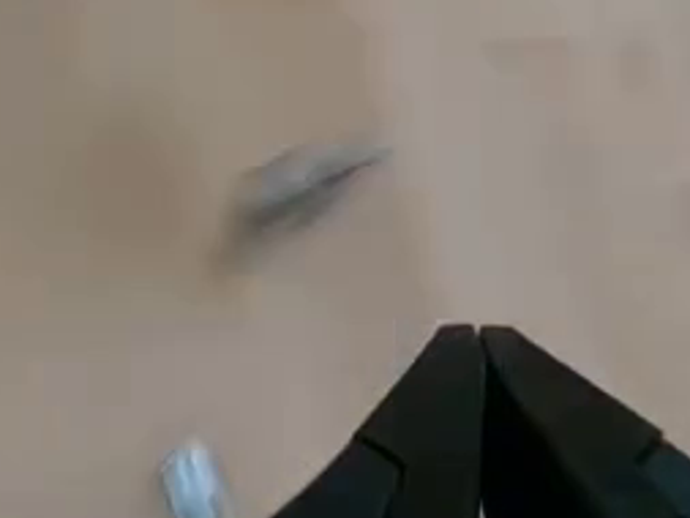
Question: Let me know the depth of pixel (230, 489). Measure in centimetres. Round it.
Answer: Pixel (230, 489) is at a depth of 24 centimetres.

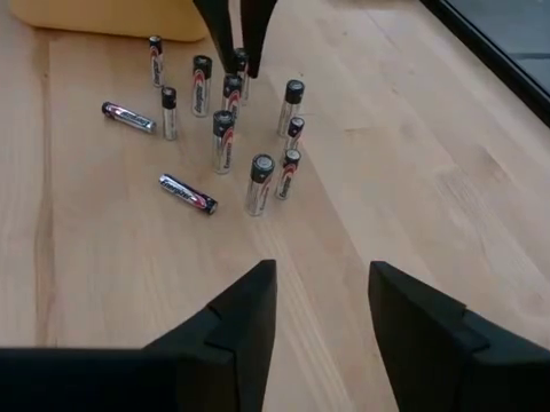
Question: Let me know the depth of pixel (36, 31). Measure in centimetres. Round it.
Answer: Pixel (36, 31) is at a depth of 34 centimetres.

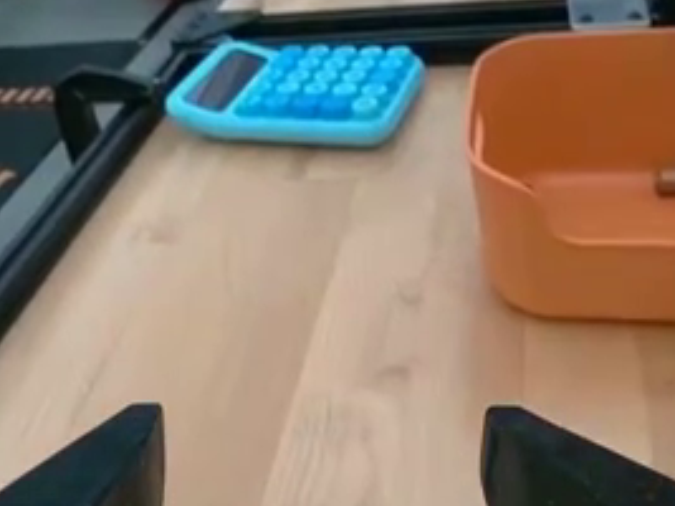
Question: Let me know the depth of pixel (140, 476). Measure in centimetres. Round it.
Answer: Pixel (140, 476) is at a depth of 8 centimetres.

